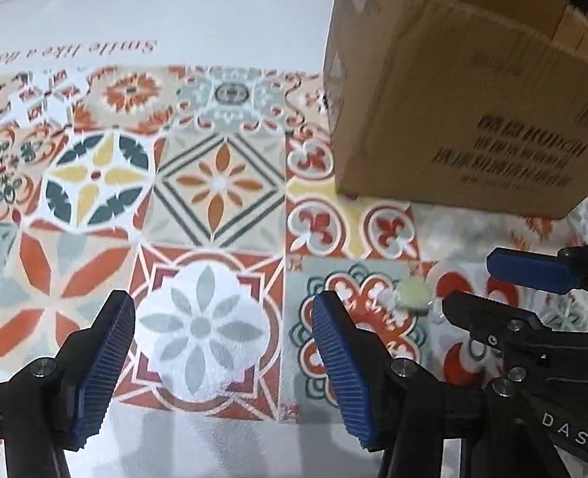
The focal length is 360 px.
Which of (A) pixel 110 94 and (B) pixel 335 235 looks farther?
(A) pixel 110 94

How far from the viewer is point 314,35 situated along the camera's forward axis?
1.194ft

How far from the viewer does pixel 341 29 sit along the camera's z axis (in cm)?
22.9

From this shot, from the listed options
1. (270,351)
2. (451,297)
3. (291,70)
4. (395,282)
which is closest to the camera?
(451,297)

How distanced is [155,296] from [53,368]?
126 millimetres

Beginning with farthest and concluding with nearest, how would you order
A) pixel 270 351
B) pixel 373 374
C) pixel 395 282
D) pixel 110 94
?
1. pixel 110 94
2. pixel 395 282
3. pixel 270 351
4. pixel 373 374

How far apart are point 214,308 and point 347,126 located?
137mm

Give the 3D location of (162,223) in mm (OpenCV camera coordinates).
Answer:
(-82, -9, 218)

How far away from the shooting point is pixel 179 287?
199 millimetres

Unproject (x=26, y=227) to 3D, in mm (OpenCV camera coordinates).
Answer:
(-180, -4, 198)

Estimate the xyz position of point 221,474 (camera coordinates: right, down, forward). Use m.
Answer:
(-0.030, 0.120, 0.153)

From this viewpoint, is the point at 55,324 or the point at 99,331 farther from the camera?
the point at 55,324

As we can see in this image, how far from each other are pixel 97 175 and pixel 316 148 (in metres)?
0.164

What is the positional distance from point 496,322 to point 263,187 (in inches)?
6.64

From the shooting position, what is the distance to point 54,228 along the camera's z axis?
202 mm

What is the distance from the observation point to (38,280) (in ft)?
0.600

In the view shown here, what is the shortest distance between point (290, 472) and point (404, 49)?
0.209m

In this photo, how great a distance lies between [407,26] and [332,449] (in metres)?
0.204

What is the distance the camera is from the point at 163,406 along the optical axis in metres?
0.165

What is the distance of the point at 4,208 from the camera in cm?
20.1

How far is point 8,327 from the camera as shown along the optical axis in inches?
6.46

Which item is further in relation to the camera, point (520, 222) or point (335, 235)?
point (520, 222)

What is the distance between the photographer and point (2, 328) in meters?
0.162
